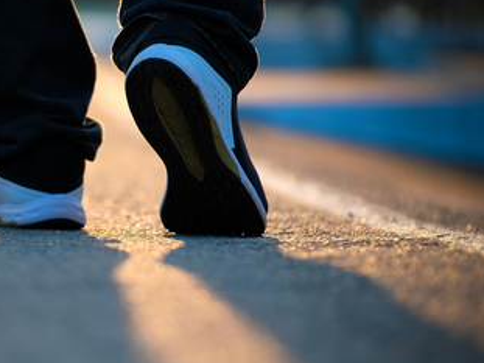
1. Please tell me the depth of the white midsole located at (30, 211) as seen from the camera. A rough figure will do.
The depth is 2.0 meters.
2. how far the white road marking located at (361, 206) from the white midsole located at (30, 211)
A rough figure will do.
Straight line: 0.5 meters.
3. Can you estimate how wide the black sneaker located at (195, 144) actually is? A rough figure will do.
Maybe 0.1 meters.
